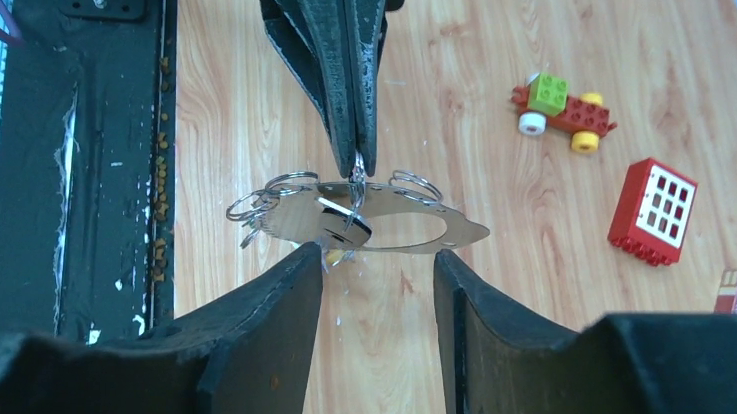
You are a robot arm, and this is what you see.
The span of the block toy at [649, 223] along its longest direction is 10.3cm.
The range from the camera to the block toy at [649, 223] is 43.8cm.
